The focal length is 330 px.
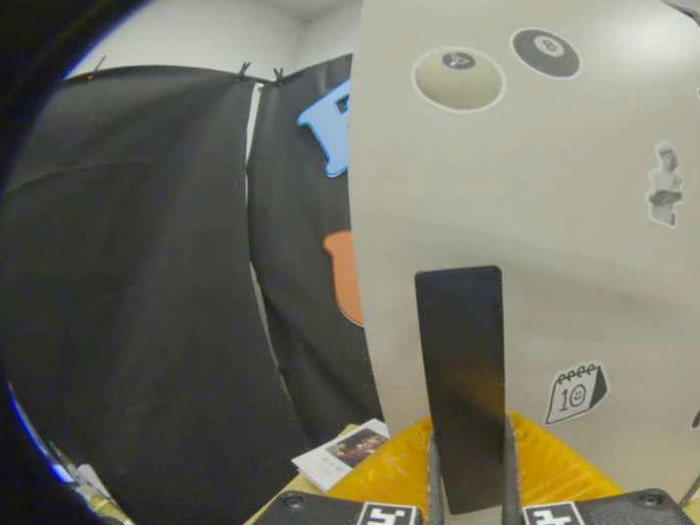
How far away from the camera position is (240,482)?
0.788 meters

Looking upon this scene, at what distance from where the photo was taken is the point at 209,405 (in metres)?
0.820

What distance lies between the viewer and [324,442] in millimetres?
982

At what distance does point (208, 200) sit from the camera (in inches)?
37.03

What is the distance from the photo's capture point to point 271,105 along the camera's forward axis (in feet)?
3.597

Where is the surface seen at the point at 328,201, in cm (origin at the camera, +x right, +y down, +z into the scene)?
(-7.1, -19.9, 95.5)

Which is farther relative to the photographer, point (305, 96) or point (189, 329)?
point (305, 96)

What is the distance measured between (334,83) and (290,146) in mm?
284

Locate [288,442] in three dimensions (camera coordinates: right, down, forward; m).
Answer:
(-0.258, 0.653, 0.947)

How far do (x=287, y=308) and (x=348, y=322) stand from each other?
212 mm

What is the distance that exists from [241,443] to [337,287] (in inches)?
24.77

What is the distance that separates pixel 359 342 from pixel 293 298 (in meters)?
0.251

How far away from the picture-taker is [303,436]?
991 mm

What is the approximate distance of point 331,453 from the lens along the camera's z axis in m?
0.613

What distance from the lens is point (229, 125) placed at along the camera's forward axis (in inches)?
39.19

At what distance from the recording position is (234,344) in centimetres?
92.6

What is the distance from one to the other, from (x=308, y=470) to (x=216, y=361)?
1.493ft

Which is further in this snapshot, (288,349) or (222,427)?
(288,349)

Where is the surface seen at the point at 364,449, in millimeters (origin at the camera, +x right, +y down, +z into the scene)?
(-2, 448, 606)

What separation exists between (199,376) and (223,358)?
0.326ft
